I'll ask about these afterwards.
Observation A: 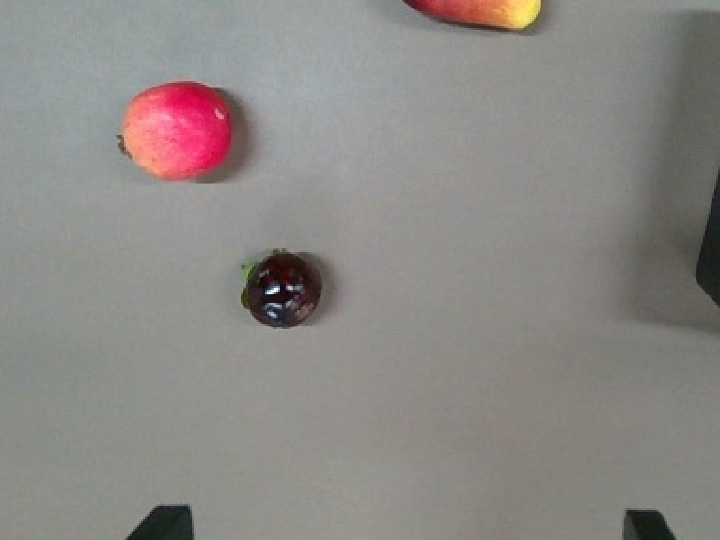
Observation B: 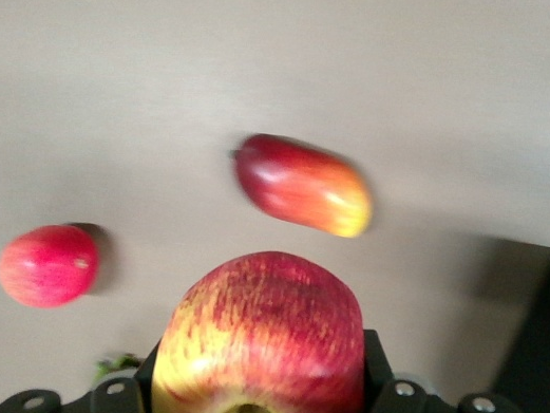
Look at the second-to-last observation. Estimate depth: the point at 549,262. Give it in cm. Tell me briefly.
It's roughly 59.1 cm from the lens.
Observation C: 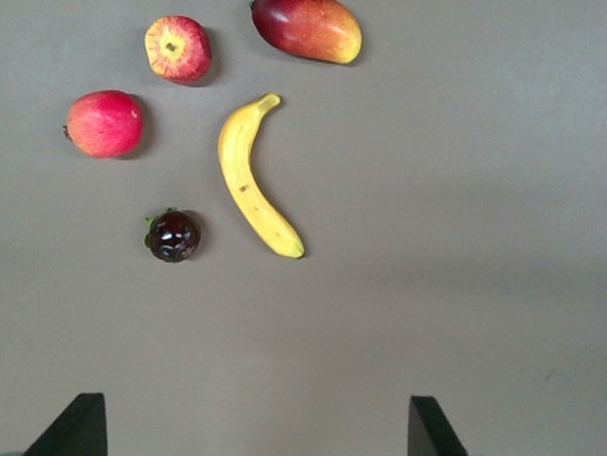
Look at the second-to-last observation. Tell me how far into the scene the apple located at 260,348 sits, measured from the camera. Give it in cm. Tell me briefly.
It's about 10.9 cm away.
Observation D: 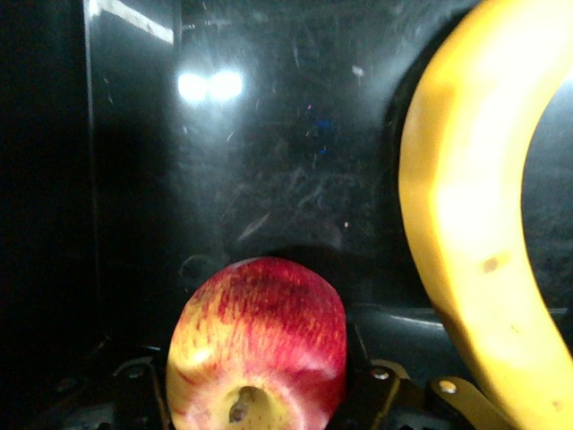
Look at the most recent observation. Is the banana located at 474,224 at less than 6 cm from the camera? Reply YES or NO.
NO
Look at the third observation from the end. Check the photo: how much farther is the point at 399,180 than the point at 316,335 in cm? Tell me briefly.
Depth difference is 24.1 cm.
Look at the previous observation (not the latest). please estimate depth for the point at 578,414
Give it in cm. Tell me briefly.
Its depth is about 66.8 cm.
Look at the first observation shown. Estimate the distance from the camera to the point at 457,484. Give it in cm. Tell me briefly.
63.7 cm.
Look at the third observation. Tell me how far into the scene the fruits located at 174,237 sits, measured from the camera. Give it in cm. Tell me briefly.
Looks like 58.0 cm.
